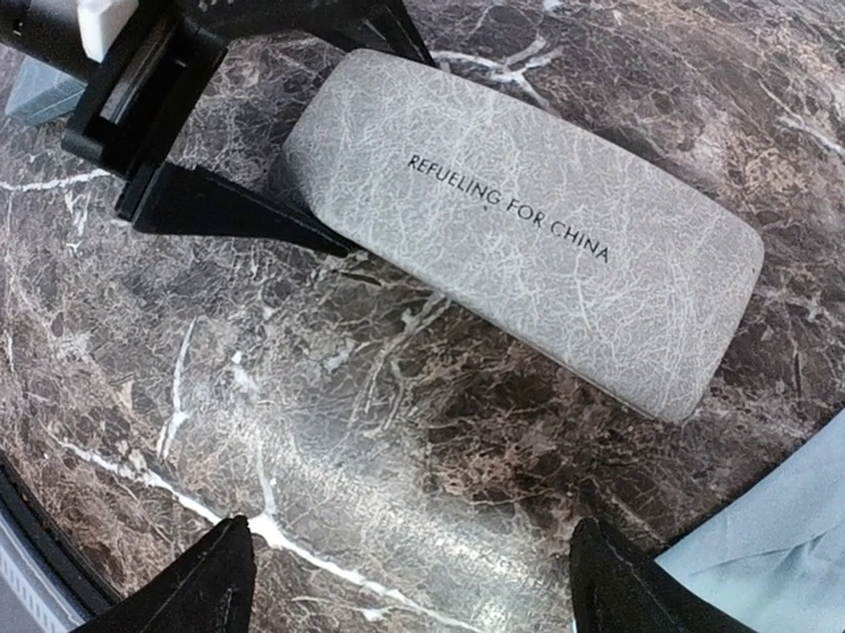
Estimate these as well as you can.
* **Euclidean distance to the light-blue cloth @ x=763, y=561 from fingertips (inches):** 6
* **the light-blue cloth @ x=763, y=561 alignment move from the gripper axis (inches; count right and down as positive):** [5, 2]
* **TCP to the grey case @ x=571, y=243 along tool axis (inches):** 2
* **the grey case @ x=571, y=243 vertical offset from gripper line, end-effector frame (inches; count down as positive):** -2
